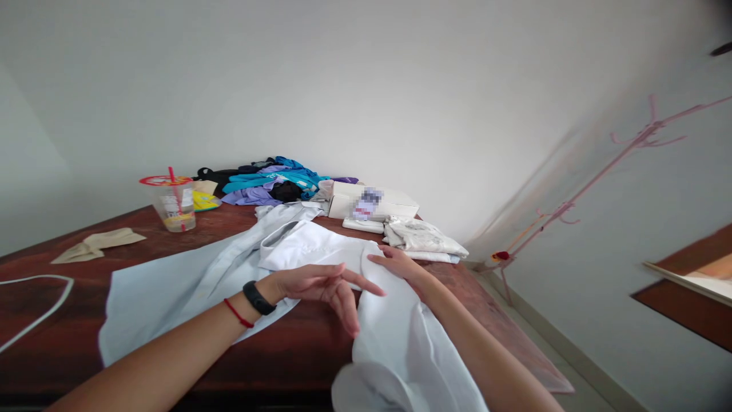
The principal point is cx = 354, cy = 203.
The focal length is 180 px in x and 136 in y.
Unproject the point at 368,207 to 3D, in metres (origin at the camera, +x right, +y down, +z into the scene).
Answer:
(0.051, 0.019, 0.651)

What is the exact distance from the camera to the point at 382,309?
0.324 meters

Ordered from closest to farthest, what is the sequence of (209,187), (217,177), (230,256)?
(230,256) < (209,187) < (217,177)

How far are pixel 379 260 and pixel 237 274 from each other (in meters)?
0.292

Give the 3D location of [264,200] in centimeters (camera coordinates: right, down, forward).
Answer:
(-35.4, -1.4, 69.3)

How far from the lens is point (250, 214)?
2.043ft

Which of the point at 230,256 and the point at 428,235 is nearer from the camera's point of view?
the point at 230,256

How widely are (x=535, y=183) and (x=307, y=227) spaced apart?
1.510 meters

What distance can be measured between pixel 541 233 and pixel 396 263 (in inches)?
54.01

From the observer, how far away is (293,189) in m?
0.744

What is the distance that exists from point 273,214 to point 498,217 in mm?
1551

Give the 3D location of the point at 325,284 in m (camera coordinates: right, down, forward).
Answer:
(-0.045, 0.167, 0.277)

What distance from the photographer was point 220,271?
34.5cm

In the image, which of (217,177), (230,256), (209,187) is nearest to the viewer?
(230,256)

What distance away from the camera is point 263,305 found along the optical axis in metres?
0.252

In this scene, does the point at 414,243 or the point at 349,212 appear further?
the point at 349,212

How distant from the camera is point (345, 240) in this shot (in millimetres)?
502

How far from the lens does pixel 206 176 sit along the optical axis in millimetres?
743

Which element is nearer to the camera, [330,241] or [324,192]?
[330,241]

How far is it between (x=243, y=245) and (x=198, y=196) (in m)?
0.359

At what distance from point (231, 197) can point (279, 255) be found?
1.460 ft

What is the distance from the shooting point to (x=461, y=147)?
1.050m

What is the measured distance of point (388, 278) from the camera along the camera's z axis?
0.382 metres
